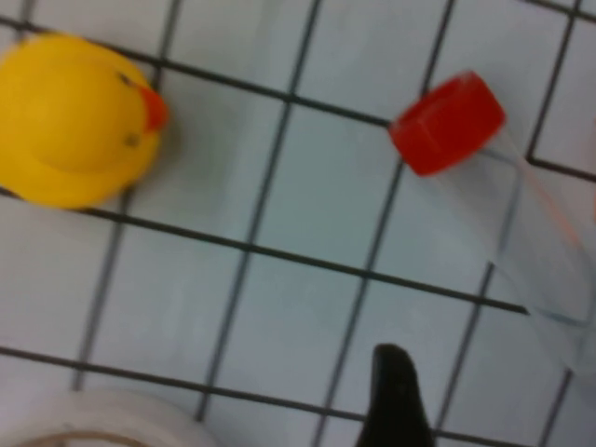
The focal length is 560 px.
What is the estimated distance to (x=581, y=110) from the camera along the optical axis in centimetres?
19.4

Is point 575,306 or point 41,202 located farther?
point 575,306

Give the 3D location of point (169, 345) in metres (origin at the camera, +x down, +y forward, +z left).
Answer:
(0.038, 0.183, 0.039)

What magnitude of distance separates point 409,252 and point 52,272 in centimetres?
11.5

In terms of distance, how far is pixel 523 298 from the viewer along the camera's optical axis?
199 millimetres

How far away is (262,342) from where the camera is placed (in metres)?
0.187

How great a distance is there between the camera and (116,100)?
0.142 meters

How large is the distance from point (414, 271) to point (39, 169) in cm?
12.1

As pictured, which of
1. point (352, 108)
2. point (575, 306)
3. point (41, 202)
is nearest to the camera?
point (41, 202)

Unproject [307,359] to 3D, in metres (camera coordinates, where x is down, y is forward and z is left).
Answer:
(0.044, 0.191, -0.006)

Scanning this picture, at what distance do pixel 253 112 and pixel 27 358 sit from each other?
106 millimetres

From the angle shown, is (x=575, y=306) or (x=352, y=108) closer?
(x=352, y=108)

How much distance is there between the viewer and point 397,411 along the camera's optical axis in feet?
0.285

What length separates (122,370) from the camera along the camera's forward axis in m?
0.183

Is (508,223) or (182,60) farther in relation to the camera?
(508,223)

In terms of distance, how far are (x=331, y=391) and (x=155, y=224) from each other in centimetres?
8.2

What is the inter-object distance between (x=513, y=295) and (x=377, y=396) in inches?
4.94

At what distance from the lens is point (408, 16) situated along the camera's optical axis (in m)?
0.181

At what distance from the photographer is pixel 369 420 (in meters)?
0.085

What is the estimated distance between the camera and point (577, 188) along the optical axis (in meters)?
0.198

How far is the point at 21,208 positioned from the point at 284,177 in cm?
8.1

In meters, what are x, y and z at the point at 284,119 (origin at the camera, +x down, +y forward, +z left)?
(-0.035, 0.180, 0.002)

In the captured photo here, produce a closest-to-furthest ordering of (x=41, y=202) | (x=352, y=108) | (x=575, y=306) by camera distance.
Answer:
1. (x=41, y=202)
2. (x=352, y=108)
3. (x=575, y=306)
